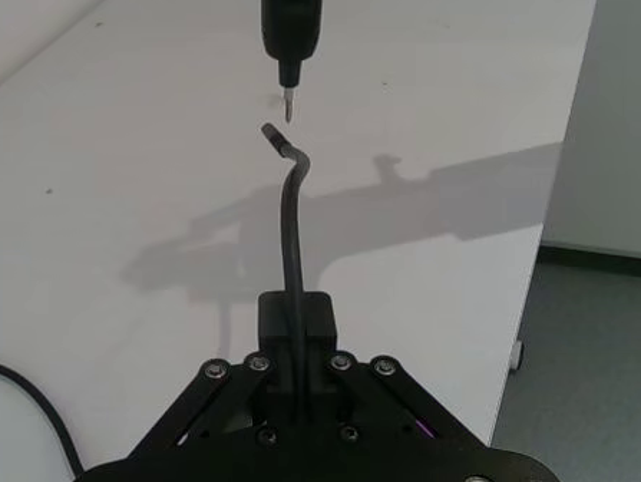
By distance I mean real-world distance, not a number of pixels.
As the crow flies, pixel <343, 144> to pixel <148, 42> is 26.2 cm.
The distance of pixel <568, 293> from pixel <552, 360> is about 18.3 cm.
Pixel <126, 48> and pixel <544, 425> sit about 91.2 cm from each other.
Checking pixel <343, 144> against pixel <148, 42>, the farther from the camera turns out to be pixel <148, 42>.
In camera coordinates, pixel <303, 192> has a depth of 37.9 cm.
